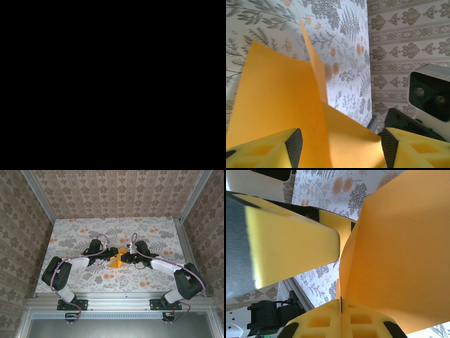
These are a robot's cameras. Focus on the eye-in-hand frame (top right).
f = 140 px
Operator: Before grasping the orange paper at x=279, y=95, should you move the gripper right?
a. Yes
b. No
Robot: b.
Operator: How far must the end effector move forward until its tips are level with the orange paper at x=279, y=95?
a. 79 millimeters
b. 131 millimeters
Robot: a.
